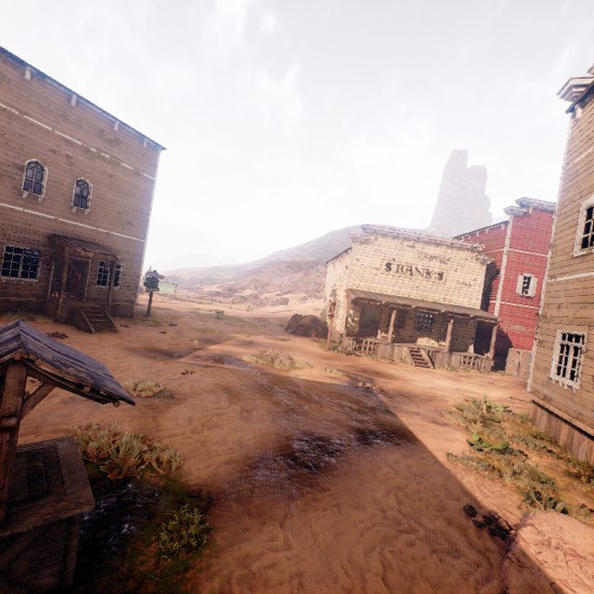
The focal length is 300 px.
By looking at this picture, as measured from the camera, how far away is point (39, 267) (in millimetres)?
14234

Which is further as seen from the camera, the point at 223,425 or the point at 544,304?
the point at 544,304

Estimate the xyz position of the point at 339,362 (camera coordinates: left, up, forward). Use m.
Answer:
(-2.26, -3.50, 15.88)

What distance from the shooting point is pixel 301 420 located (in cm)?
763

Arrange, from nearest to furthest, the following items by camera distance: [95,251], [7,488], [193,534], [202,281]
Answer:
[7,488] → [193,534] → [95,251] → [202,281]

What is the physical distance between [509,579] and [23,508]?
5.52 meters

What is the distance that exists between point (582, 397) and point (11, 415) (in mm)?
11495

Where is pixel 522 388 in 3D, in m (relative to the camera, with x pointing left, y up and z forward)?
(-12.61, -5.10, 16.58)

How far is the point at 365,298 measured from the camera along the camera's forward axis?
64.2 feet

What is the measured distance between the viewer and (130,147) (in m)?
17.3

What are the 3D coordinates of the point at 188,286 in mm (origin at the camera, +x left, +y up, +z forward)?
(23664, 2336, 65000)

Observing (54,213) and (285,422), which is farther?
(54,213)

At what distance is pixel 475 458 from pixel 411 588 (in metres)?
4.62

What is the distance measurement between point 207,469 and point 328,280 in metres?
25.8

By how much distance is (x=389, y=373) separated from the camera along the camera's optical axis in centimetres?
1502

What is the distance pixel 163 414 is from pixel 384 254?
18425mm

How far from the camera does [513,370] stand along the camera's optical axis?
20984 mm

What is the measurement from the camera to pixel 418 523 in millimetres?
4539

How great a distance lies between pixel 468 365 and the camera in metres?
20.1

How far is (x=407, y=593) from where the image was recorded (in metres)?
3.39

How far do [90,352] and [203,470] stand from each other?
797cm

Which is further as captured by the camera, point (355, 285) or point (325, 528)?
point (355, 285)

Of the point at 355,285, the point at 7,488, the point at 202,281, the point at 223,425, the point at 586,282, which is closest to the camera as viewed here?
the point at 7,488
